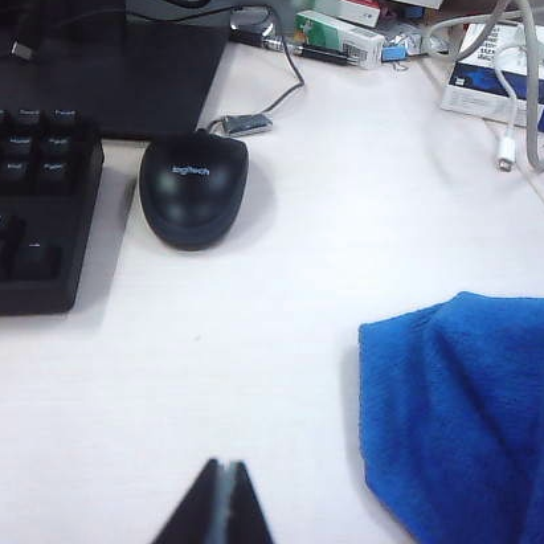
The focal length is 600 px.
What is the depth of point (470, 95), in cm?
48.2
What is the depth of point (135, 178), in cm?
38.0
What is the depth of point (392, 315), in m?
0.300
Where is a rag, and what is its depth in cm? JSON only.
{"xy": [524, 417], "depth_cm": 22.2}
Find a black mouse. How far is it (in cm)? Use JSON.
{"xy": [195, 185], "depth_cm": 32.3}
